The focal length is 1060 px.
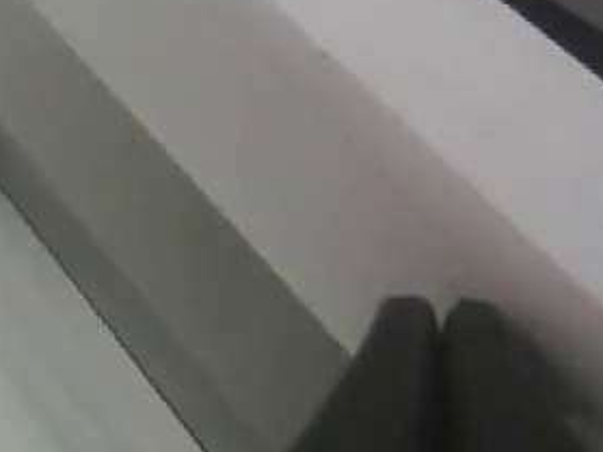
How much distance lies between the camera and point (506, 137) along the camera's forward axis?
11.1 cm

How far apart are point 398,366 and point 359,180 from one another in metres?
0.031

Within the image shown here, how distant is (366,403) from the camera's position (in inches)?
3.68

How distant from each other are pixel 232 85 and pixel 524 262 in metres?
0.052

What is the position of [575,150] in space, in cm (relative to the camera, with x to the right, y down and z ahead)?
(2.9, -0.8, 11.0)

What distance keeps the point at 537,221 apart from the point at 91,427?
0.963 ft

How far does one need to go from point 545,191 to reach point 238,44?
0.046 metres

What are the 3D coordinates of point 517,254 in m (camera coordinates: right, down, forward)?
(0.022, 0.003, 0.106)

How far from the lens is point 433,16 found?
4.78 inches

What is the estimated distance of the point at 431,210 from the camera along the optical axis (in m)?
0.116

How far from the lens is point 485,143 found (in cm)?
11.0

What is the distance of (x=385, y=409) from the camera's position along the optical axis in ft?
0.302

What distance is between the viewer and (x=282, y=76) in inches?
5.04

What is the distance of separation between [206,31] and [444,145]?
43 mm

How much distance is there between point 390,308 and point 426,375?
0.016 meters

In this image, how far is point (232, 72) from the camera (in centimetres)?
13.9

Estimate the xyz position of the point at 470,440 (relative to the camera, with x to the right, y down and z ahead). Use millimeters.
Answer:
(14, 17, 89)

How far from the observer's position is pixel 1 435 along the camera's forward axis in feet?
1.235
